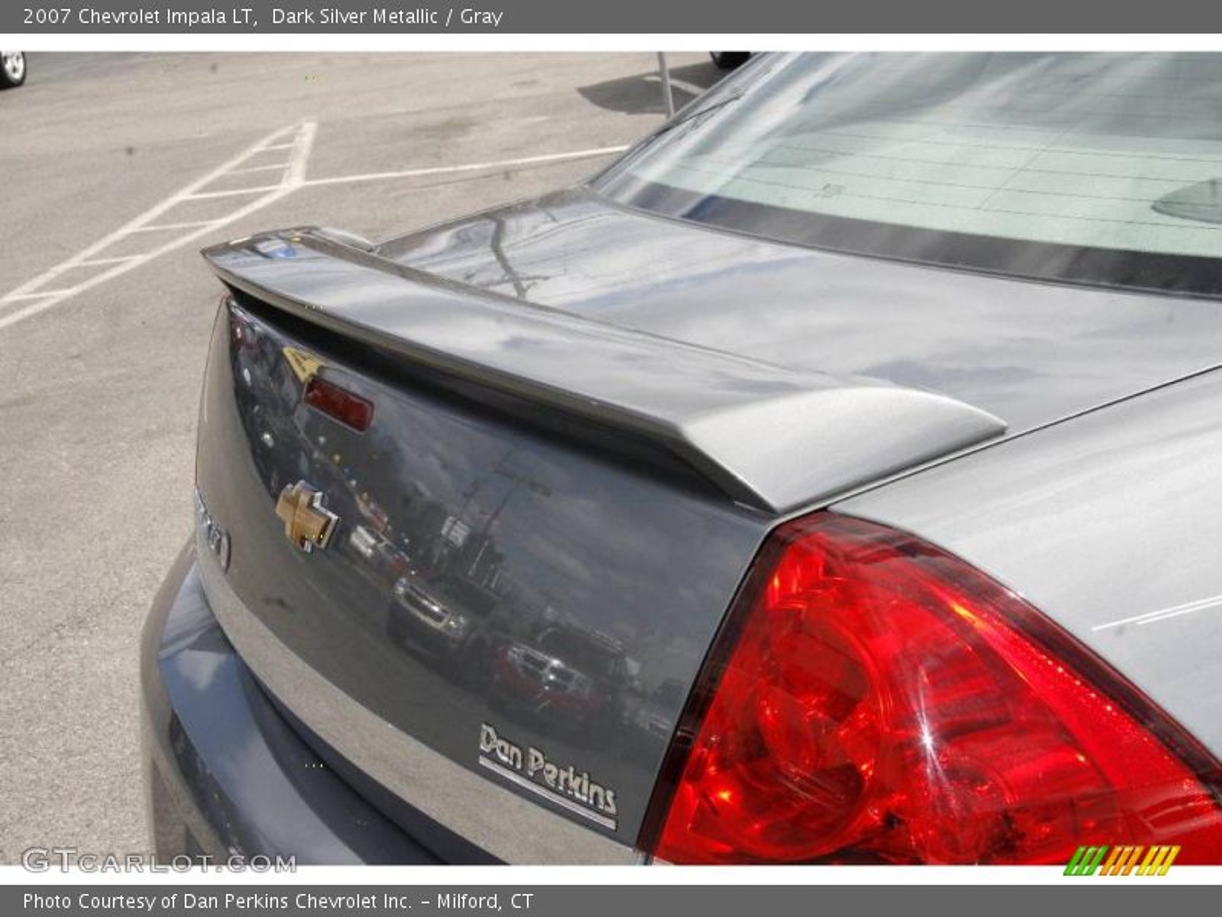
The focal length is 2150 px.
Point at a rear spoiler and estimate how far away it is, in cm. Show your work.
Pixel: (613, 375)
Edge pixels: (203, 252), (1004, 430)
Apparent size = √((1004 − 203)² + (430 − 252)²) = 821 px
Actual size ≈ 88.0 cm
Depth = focal length × actual size / apparent size = 2150 × 88.0 / 821 = 230.5 cm
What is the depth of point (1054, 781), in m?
2.125
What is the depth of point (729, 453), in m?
2.169
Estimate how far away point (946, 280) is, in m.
2.747
